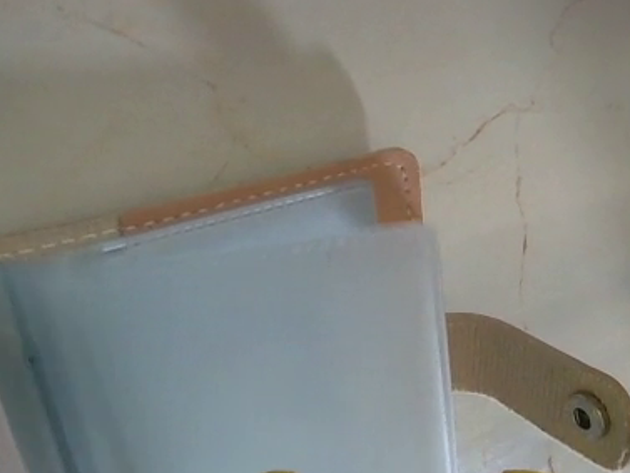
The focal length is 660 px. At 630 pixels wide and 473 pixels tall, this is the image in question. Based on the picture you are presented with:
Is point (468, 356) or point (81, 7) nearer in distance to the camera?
point (81, 7)

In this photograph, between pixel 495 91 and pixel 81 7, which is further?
pixel 495 91

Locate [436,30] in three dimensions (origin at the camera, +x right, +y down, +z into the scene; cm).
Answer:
(2.5, -4.3, 13.6)

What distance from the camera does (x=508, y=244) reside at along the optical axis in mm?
159

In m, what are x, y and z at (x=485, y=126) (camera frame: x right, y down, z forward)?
(0.039, -0.025, 0.148)

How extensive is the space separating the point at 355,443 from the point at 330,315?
0.099 ft

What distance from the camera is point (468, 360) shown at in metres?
0.147

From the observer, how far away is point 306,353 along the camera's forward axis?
0.124 m

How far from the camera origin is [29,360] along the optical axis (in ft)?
0.335

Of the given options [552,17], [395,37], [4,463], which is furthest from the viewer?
[552,17]

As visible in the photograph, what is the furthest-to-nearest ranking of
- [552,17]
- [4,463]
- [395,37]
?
[552,17] > [395,37] > [4,463]

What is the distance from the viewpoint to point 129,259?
10.5 centimetres

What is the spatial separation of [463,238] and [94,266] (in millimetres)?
83

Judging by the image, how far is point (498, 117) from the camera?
0.489 feet

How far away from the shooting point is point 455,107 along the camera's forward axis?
14.2 cm

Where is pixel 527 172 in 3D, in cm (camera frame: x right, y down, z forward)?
(5.2, -1.6, 15.7)

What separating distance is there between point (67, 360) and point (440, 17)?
0.313ft

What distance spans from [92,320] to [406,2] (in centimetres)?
8.3

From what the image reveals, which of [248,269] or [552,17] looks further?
[552,17]

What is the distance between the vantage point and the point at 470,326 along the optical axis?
0.146 m

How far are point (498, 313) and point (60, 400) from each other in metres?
0.103

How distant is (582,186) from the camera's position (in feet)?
0.554
